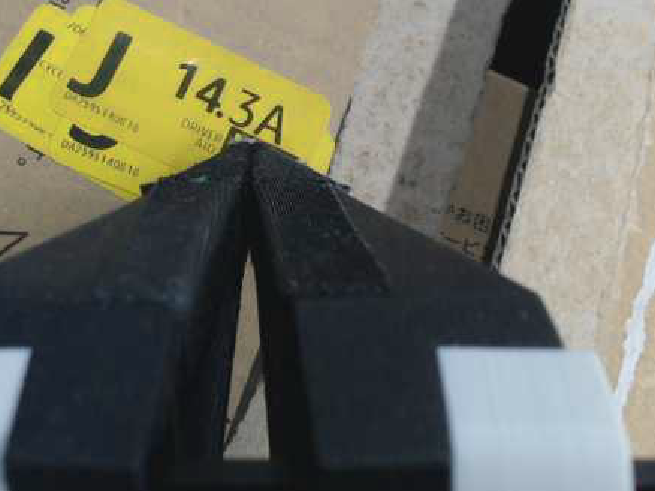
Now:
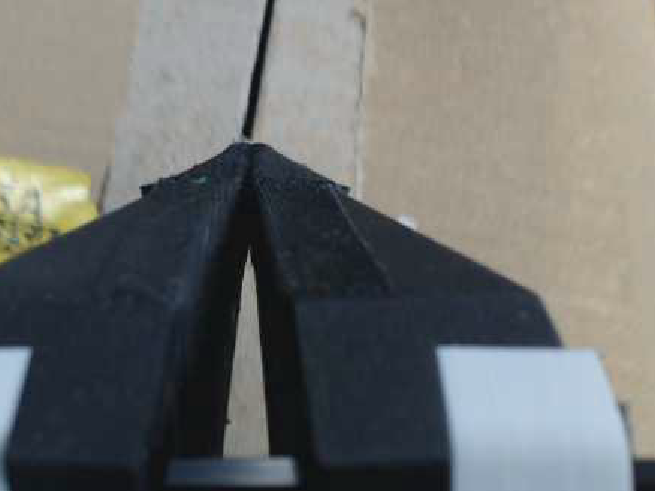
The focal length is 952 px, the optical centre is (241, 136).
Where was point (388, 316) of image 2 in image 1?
on the gripper
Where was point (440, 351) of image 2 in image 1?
on the gripper
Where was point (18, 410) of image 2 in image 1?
on the gripper
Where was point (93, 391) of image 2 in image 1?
on the gripper
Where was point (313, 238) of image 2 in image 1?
on the gripper
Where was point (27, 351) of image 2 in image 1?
on the gripper
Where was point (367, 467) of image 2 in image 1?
on the gripper
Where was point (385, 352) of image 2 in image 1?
on the gripper
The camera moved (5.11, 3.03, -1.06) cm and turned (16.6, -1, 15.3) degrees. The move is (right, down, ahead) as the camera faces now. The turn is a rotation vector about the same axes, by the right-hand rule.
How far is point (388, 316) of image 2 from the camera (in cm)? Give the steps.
Same point in image 1: it moves with the camera, so can't triangulate
Depth ≈ 7.4 cm
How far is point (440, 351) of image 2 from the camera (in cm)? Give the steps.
Same point in image 1: it moves with the camera, so can't triangulate
Depth ≈ 7.0 cm
